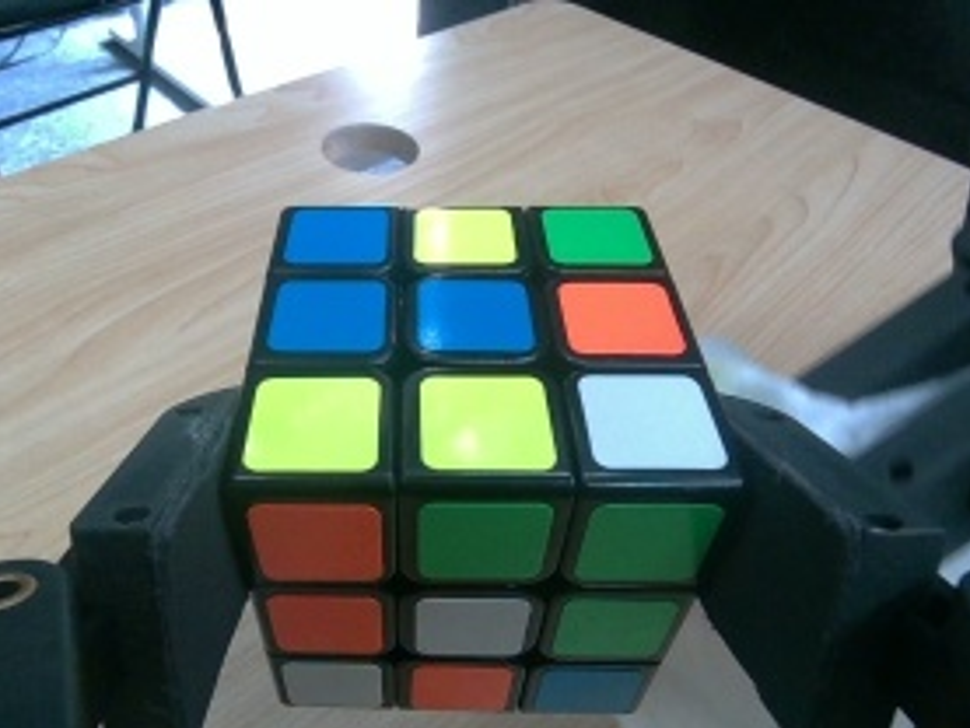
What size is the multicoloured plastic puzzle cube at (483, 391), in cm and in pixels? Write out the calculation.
Physical size ≈ 6.9 cm
Edge pixels: (483, 208), (483, 708)
Size in pixels = 708 - 208 = 500 px
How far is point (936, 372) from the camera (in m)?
0.105
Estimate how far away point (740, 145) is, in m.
0.413
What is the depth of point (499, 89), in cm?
44.0
